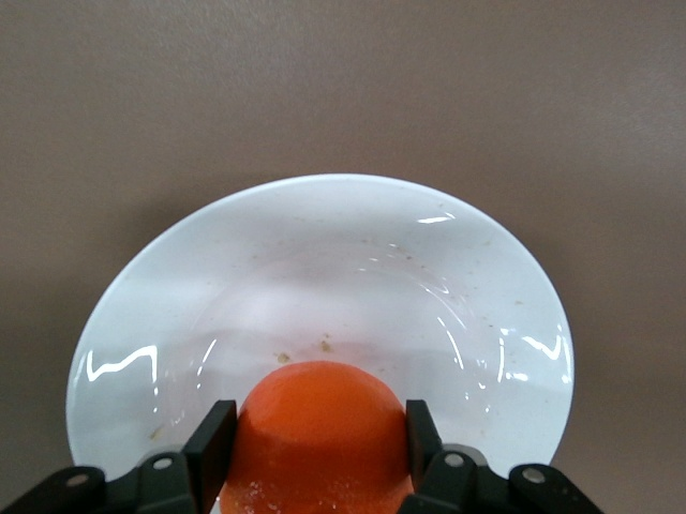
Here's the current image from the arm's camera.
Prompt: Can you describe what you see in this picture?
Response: A rounded orange object sits between two black gripper fingers, in front of a shiny white dish with a few crumbs on a plain brown surface.

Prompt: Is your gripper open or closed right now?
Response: Open around an object

Prompt: If you measured straight from the plate at 183,295 to the spot at pixel 594,105 with a ruler, what would you get? I need it in cm. Digits only.
Response: 20.8

Prompt: Give the depth of the spot at pixel 457,40 relative to the camera. I need it in cm. Digits only.
Response: 17.7

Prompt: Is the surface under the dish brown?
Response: Yes, the surface is brown.

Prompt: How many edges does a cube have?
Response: Twelve edges

Prompt: How far away from the viewer does the plate at 183,295 sit? I need it in cm. Digits only.
Response: 18.0

